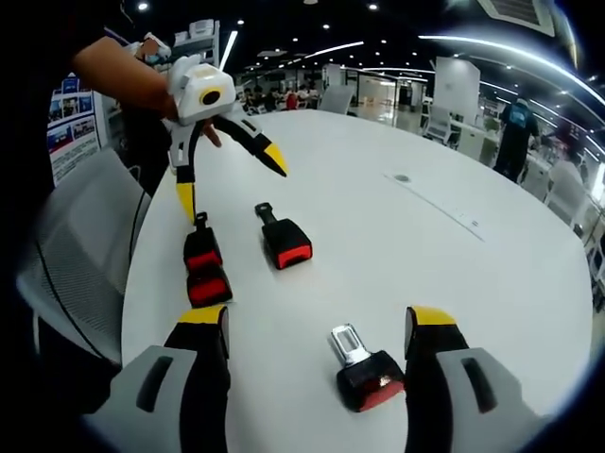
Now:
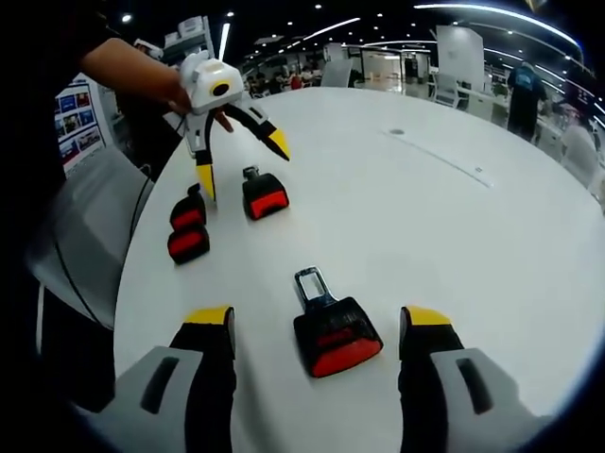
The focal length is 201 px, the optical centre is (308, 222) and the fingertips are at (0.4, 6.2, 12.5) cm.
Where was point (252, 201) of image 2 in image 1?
[280, 253]
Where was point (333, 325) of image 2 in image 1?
[370, 373]
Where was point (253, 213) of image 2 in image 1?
[278, 263]
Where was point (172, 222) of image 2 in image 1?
[186, 260]
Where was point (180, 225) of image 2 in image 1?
[194, 264]
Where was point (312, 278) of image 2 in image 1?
[347, 334]
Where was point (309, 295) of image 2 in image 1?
[346, 350]
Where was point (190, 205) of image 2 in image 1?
[204, 243]
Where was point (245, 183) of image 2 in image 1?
[264, 227]
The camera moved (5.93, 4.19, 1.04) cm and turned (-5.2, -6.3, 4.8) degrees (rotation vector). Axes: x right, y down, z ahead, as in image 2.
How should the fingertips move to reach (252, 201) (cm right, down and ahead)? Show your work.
Same point in image 1: (280, 253)
Lens distortion: small
Corrected for the turn = (280, 253) rotated by (5.2, 6.3, -4.8) degrees = (304, 236)
Disparity in x = 304 - 252 = 52 px
Pixels from centre = 304 - 308 = -4 px
Depth = (focal length · move right - pixels from centre · move ahead) / disparity = (201 · 5.93 - (-4) · 1.04) / 52 = (1191.93 - (-4.16)) / 52 = 1196.09 / 52 = 23.0 cm
Right of the camera ≈ -6.6 cm
Down from the camera ≈ -2.5 cm
Offset = (right, down, depth) - fingertips = (-6.6, -2.5, 23.0) - (0.4, 6.2, 12.5) = (-7.0, -8.7, 10.5) cm
Would the fingertips close on that exact spot? no
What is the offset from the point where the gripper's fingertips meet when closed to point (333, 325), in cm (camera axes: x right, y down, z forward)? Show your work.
Same point in image 1: (370, 373)
Lens distortion: too large to triangulate
Depth by eye ≈ 10.8 cm
Right of the camera ≈ 1.4 cm
Down from the camera ≈ 6.2 cm
Offset = (right, down, depth) - fingertips = (1.4, 6.2, 10.8) - (0.4, 6.2, 12.5) = (1.0, 0.0, -1.7) cm
Would the fingertips close on that exact spot? yes
